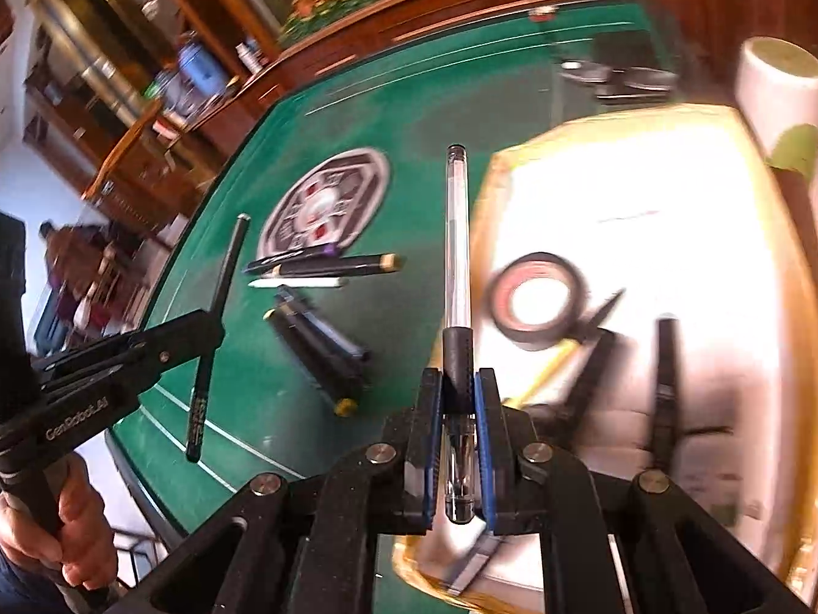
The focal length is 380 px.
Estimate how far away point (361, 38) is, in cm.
119.4
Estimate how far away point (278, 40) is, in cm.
125.7
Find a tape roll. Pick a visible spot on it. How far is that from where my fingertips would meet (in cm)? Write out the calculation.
Where the fingertips would meet: pixel (461, 383), depth ~ 12.9 cm
Tape roll: pixel (522, 319), depth ~ 22.5 cm
Forward = object depth - fingertip depth = 22.5 - 12.9 = 9.6 cm
Right of the fingertips ~ 3.8 cm
Down from the fingertips ~ -1.2 cm
Distance = sqrt(forward**2 + right**2 + down**2) = sqrt(9.6**2 + 3.8**2 + (-1.2)**2) = 10.4 cm
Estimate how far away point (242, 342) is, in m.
0.345
